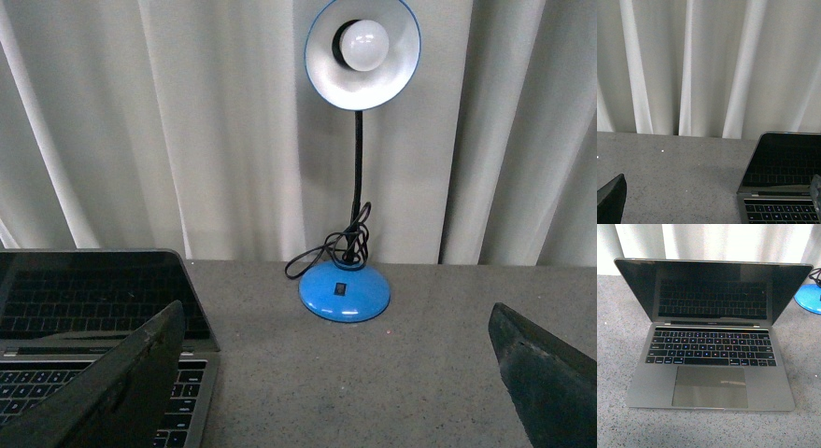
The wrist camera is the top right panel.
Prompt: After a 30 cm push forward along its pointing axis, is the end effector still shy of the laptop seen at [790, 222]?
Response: no

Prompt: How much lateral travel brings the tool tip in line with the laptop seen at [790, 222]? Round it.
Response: right: 0.17 m

